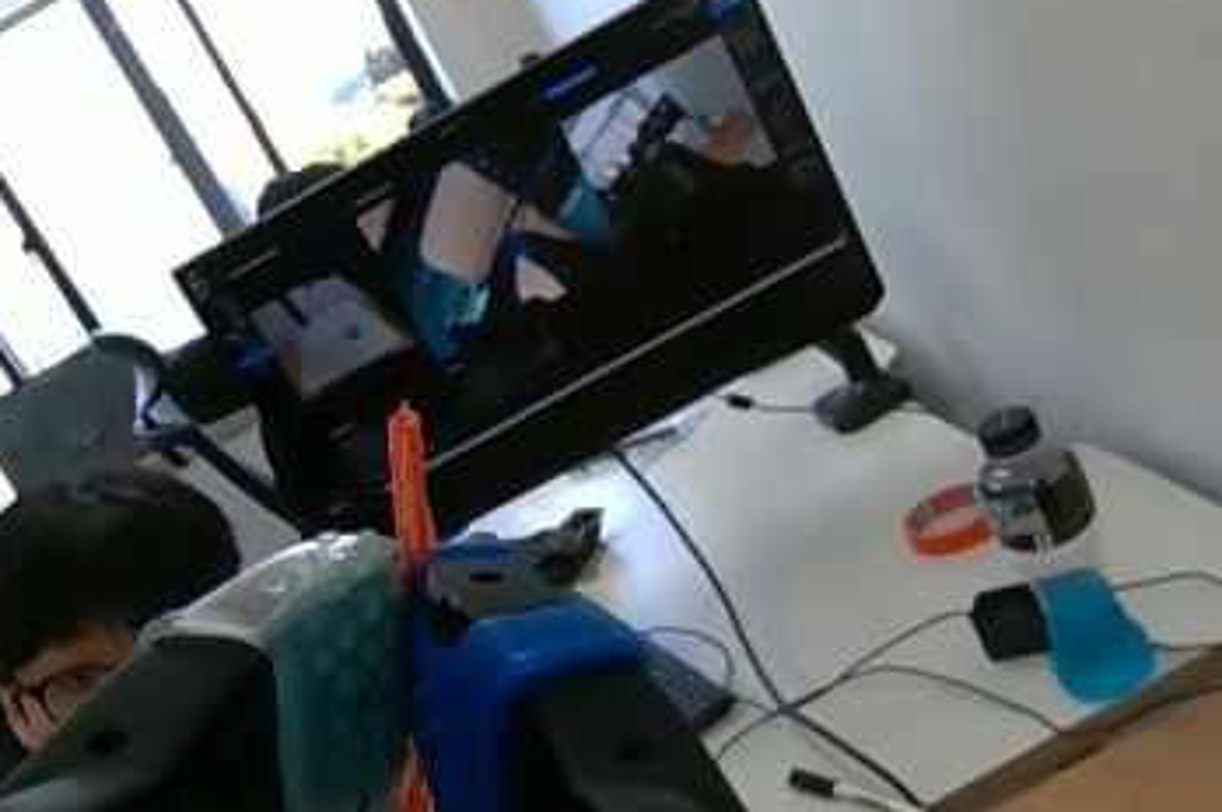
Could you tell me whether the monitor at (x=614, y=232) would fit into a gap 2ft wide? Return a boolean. True
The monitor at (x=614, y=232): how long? 2.0ft.
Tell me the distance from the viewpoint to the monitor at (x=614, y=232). 4.4ft.
